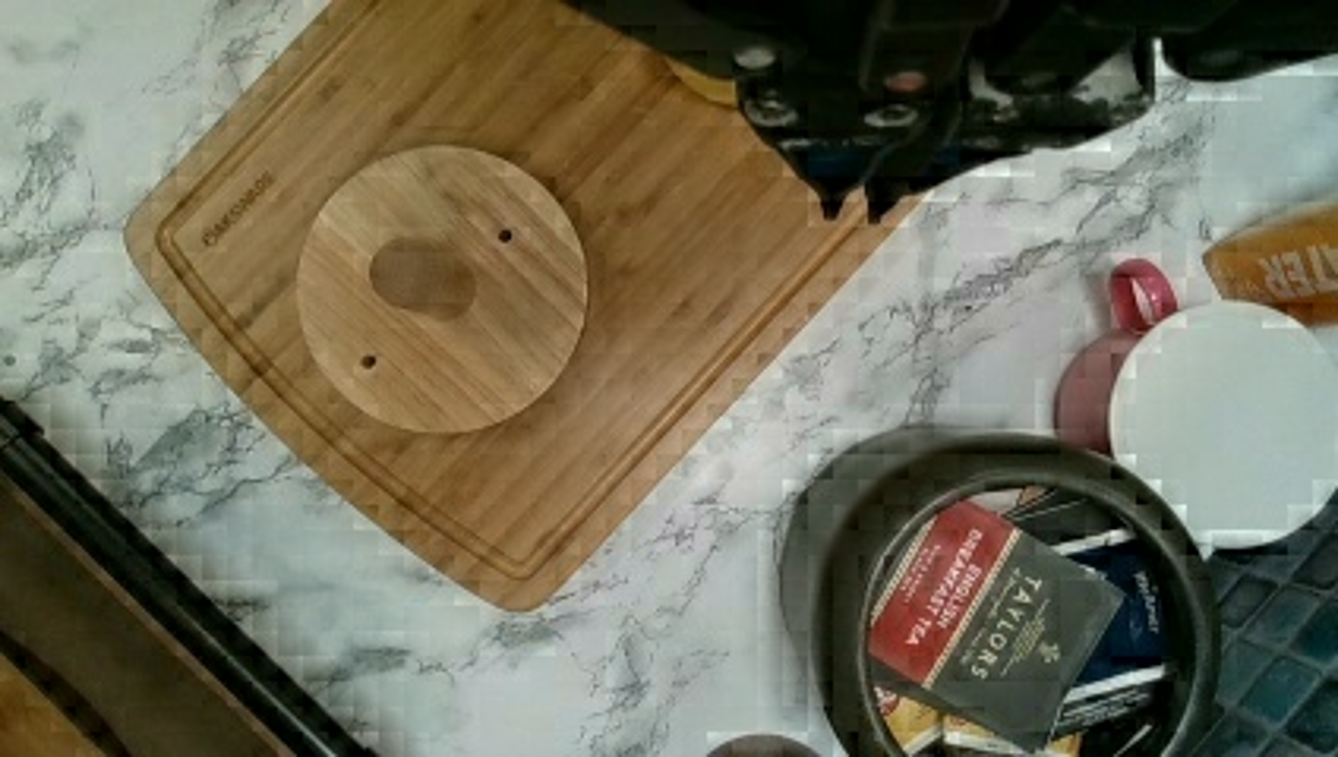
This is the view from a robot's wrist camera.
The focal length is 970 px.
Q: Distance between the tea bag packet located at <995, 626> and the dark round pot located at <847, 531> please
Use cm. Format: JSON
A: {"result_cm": 7}
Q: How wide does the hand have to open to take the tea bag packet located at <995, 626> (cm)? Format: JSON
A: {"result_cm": 8}
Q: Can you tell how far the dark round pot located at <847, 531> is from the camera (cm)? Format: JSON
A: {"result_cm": 40}
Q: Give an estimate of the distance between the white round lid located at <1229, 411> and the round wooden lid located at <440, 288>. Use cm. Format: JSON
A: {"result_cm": 36}
